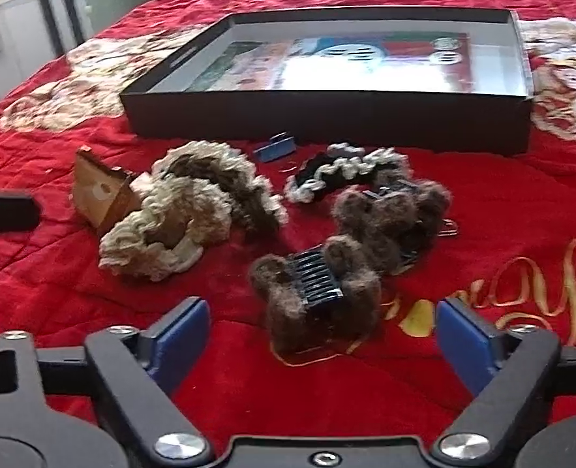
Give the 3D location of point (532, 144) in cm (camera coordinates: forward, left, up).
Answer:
(29.3, -16.4, 5.8)

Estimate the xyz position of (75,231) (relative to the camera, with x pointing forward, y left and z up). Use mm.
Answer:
(309, 145, -1)

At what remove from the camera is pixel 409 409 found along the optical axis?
0.578 feet

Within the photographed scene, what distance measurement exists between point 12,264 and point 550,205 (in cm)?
34.2

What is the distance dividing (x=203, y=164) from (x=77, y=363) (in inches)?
6.66

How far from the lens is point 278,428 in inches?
7.16

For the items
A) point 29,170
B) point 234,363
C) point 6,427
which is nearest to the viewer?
point 6,427

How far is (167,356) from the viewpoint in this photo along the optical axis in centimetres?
10.3

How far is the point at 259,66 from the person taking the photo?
46.2 centimetres

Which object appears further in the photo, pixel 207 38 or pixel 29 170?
pixel 207 38

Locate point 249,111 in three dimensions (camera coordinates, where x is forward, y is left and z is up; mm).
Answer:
(345, 29, 88)

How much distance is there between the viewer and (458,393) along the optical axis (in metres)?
0.18

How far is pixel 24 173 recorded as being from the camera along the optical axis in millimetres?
394

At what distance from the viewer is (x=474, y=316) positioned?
11.4 cm

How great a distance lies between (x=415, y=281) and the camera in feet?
0.74

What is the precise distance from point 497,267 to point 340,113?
0.505 ft

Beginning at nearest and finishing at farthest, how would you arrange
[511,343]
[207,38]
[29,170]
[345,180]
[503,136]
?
[511,343], [345,180], [503,136], [29,170], [207,38]

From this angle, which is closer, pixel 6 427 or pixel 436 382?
pixel 6 427

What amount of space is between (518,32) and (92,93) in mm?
455

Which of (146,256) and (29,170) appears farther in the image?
(29,170)

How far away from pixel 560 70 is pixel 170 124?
34.6cm

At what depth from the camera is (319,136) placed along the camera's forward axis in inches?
13.24

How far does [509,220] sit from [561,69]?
229 mm
